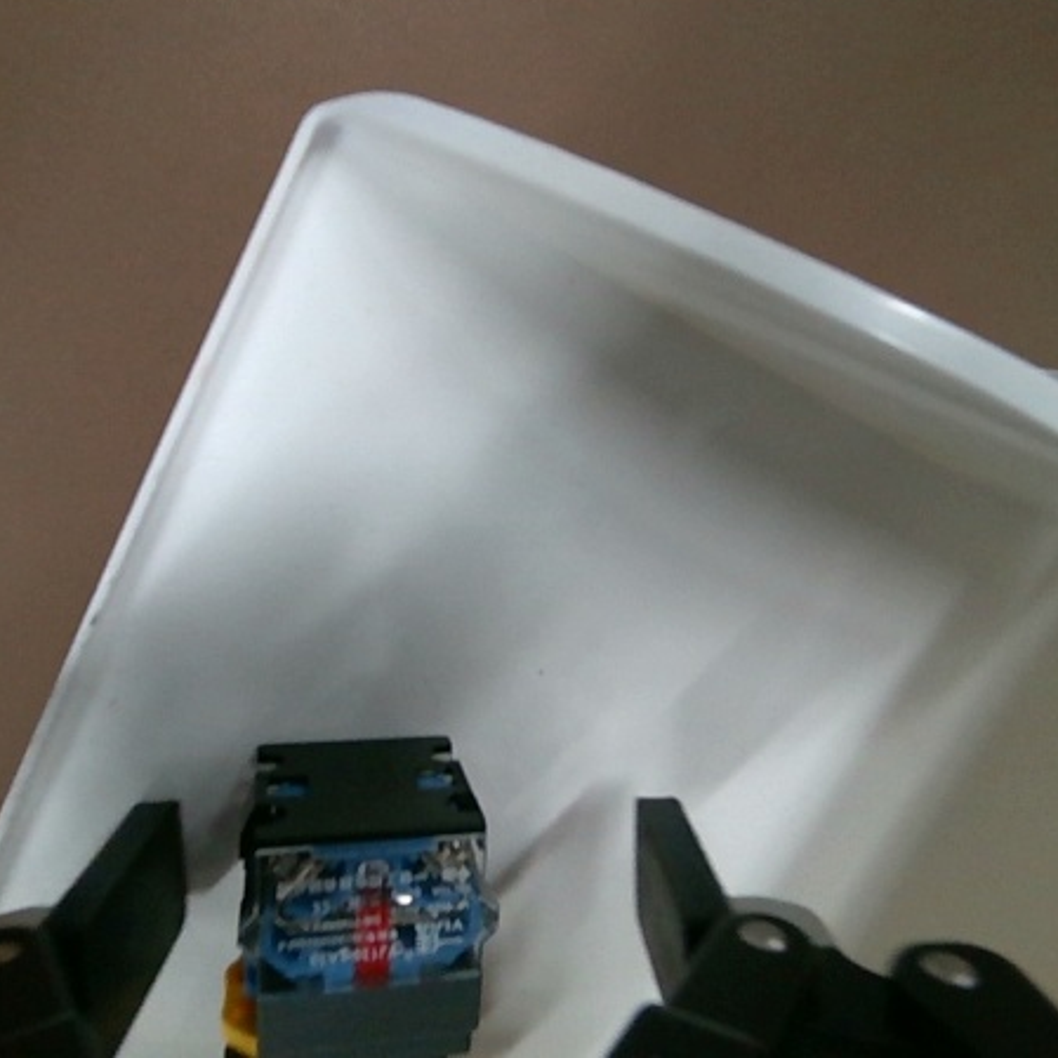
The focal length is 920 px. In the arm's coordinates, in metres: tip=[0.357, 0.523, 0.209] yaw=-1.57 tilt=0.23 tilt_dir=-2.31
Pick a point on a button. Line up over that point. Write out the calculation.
Button: at (364, 903)
Going straight down, the gripper lands at: (410, 828)
Offset right in the picture ≈ -0.010 m
Offset up in the picture ≈ 0.010 m, ignoring height (the point only appears below the landing spot because of the viewpoint)
Picture right, in the arm's axes = (cos(yaw), sin(yaw)) = (cos(-1.57), sin(-1.57)) = (0.001, -1.000)
Picture up, in the arm's axes = (-sin(yaw), cos(yaw)) = (1.000, 0.001)
Move = offset right × picture right + offset up × picture up = -0.010 × (0.001, -1.000) + 0.010 × (1.000, 0.001) = (0.010, 0.010) m
Goal = tip + move = (0.357, 0.523) + (0.010, 0.010) = (0.367, 0.533) m
Distance to move = √(0.010² + 0.010²) = 0.014 m
Lined up to begin with (within 0.02 m)? 0.014 < 0.02, so yes
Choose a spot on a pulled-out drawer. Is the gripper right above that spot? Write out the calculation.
Pulled-out drawer: at (488, 519)
Going straight down, the gripper lands at: (410, 828)
Offset right in the picture ≈ 0.014 m
Offset up in the picture ≈ 0.058 m
Picture right, in the arm's axes = (cos(yaw), sin(yaw)) = (cos(-1.57), sin(-1.57)) = (0.001, -1.000)
Picture up, in the arm's axes = (-sin(yaw), cos(yaw)) = (1.000, 0.001)
Move = offset right × picture right + offset up × picture up = 0.014 × (0.001, -1.000) + 0.058 × (1.000, 0.001) = (0.058, -0.014) m
Goal = tip + move = (0.357, 0.523) + (0.058, -0.014) = (0.415, 0.509) m
Distance to move = √(0.058² + (-0.014)²) = 0.060 m
Lined up (within 0.02 m)? 0.060 ≥ 0.02, so no
